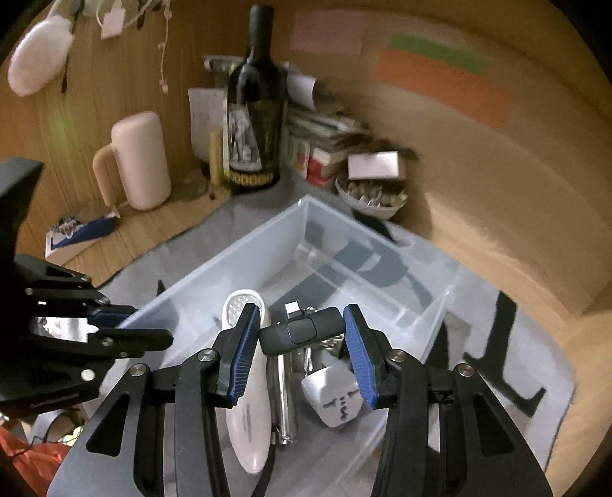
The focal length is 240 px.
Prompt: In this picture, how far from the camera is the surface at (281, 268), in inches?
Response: About 10.2 inches.

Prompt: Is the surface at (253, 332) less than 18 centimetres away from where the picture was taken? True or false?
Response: True.

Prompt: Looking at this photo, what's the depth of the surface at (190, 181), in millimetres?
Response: About 398 millimetres.

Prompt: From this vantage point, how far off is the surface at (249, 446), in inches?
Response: About 4.7 inches.

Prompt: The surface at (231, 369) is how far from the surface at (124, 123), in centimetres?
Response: About 35.2 centimetres.

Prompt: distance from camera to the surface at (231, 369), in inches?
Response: About 2.9 inches.

